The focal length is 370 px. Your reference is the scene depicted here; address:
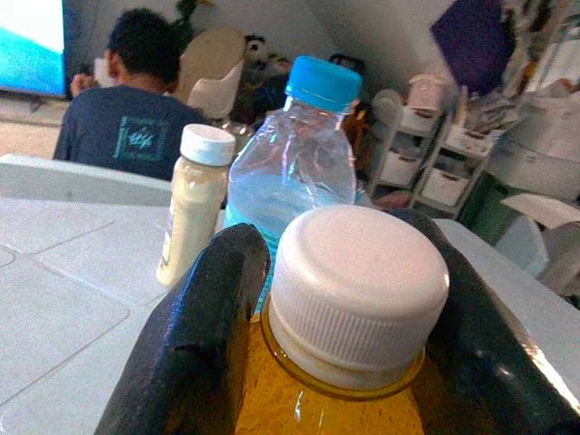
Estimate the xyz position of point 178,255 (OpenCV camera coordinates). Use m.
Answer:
(-0.090, 0.033, 0.291)

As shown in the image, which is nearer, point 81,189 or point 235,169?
point 235,169

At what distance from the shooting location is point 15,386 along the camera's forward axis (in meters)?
0.216

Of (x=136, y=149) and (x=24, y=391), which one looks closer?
(x=24, y=391)

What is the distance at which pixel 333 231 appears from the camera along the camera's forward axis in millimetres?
66

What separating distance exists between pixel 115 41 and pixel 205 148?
754mm

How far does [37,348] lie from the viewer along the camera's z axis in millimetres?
238

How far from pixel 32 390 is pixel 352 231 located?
244mm

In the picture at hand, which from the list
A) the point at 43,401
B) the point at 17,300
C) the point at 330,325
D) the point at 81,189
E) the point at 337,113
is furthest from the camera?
the point at 81,189

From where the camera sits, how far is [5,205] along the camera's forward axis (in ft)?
1.156

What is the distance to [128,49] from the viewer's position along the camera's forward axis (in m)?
0.836

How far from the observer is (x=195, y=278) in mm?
65

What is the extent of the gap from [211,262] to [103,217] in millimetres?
362

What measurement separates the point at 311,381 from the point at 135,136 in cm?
84.6

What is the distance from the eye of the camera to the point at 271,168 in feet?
0.507

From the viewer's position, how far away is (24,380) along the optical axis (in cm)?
22.0

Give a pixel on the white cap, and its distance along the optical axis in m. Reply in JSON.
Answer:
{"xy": [360, 285], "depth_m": 0.055}

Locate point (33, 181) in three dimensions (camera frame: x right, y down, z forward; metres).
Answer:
(-0.480, -0.060, 0.677)
